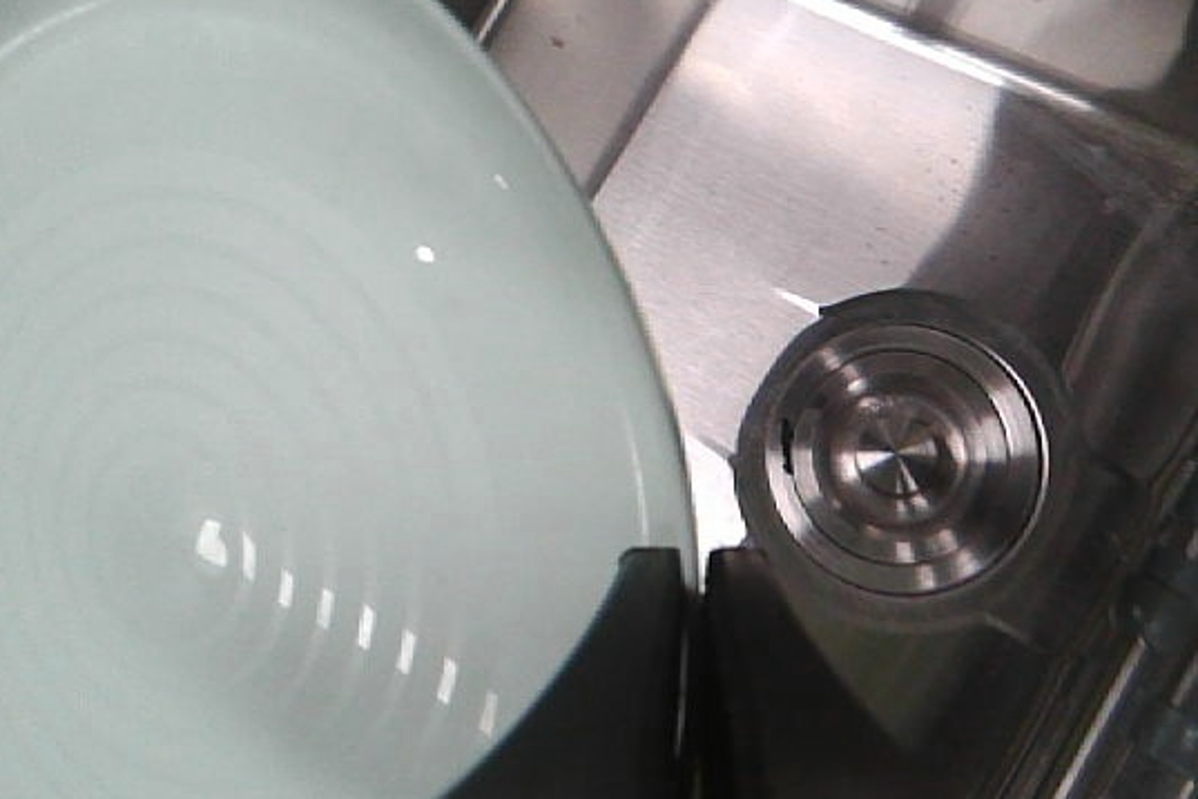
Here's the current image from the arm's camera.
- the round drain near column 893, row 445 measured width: 11.6 centimeters
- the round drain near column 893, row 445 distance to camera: 43.3 centimeters
